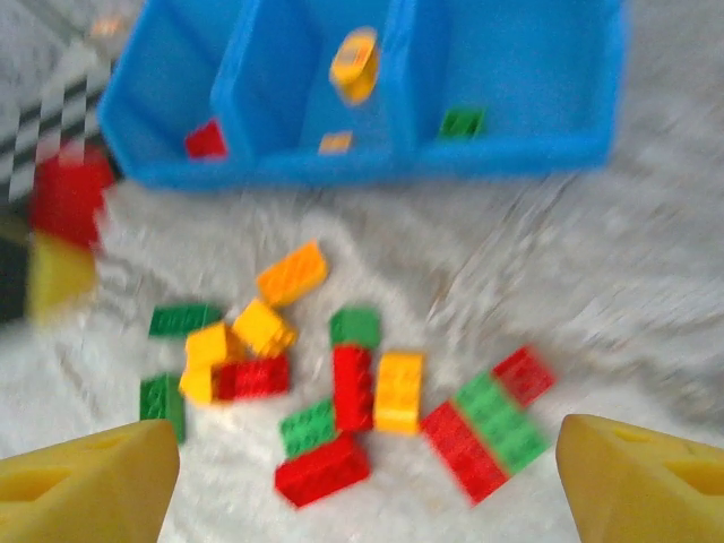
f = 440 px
Query: Give the depth of the spot at [334, 166] relative to the camera.
Result: About 15.4 inches
Query: Judging by depth only, is the spot at [470, 395] nearer to the viewer than the spot at [265, 28]? (Y/N)
Result: Y
Query: Can you see whether the spot at [273, 466] or the spot at [299, 51] is farther from the camera?
Result: The spot at [299, 51]
Query: what depth is the spot at [371, 312] at
Result: About 14.4 inches
Query: How far away does the spot at [494, 369] sit from the point where this was shot?
Result: About 12.3 inches
Query: dist the spot at [334, 166] to the spot at [470, 395]?
Result: About 8.7 inches
